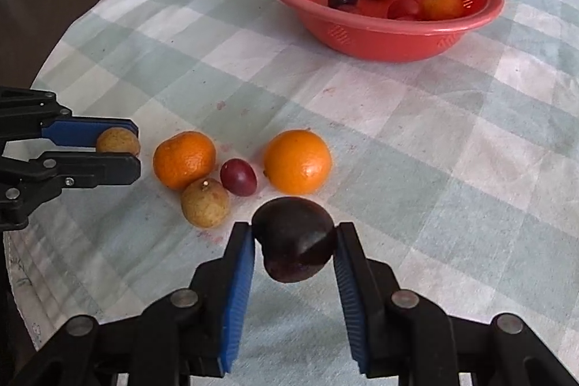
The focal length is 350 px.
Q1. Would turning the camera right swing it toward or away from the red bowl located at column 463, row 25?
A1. Toward.

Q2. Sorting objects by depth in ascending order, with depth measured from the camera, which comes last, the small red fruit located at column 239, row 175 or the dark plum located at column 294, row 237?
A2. The small red fruit.

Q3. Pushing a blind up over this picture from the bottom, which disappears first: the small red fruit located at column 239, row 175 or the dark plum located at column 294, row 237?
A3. The dark plum.

